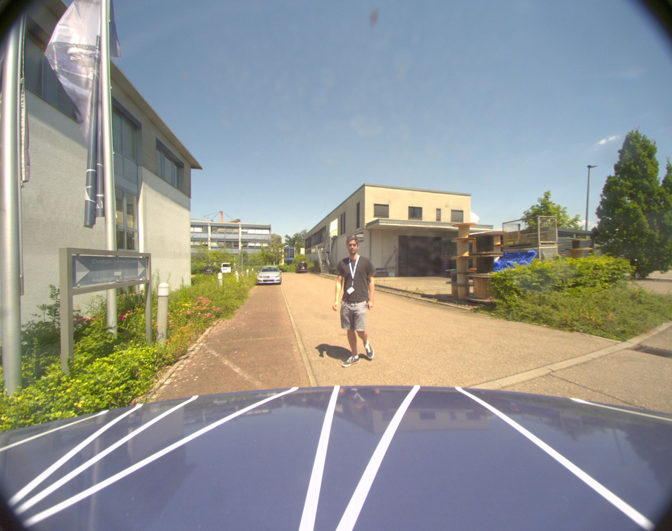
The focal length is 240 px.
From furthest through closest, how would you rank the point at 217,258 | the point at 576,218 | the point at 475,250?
the point at 217,258 > the point at 576,218 > the point at 475,250

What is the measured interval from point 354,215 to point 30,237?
74.2 feet

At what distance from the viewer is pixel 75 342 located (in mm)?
3756

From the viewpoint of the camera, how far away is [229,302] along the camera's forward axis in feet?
25.6

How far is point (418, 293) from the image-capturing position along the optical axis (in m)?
11.9

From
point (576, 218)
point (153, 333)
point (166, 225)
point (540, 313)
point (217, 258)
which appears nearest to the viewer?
point (153, 333)

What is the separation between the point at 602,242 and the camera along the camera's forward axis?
15667 millimetres

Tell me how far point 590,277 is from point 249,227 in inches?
2064

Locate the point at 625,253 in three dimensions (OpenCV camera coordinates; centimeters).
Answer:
(1909, -95, 1564)

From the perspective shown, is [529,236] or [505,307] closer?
[505,307]

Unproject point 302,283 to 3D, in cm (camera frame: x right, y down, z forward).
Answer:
(-292, 131, 1970)

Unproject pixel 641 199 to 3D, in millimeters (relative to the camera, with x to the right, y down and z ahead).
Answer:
(18131, -4083, 14057)

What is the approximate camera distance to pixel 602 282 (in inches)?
278

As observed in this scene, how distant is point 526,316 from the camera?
588cm

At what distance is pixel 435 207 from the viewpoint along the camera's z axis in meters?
24.8

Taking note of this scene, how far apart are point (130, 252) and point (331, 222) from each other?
28.9 meters

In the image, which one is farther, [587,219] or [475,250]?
[587,219]

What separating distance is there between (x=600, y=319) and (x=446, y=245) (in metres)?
21.3

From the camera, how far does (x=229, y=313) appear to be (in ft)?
22.3

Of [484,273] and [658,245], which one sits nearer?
[484,273]

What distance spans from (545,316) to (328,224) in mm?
34119

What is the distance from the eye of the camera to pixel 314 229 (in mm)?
51550

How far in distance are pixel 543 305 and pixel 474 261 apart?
268 cm
